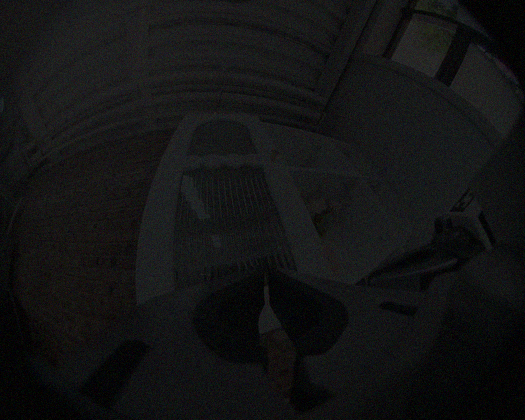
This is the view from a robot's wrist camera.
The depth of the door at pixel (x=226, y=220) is 19.9 cm.
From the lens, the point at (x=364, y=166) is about 64.4 cm away.
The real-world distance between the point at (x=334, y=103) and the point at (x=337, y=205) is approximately 139.9 cm.
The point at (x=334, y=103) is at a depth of 102.0 cm.
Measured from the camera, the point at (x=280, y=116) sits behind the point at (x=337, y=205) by 63.3 cm.
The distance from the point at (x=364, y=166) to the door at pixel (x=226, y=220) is 88.7 cm.
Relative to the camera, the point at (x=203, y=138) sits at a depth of 31.1 cm.
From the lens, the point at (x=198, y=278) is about 14.4 cm away.
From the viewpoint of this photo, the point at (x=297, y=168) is 34.7 cm away.
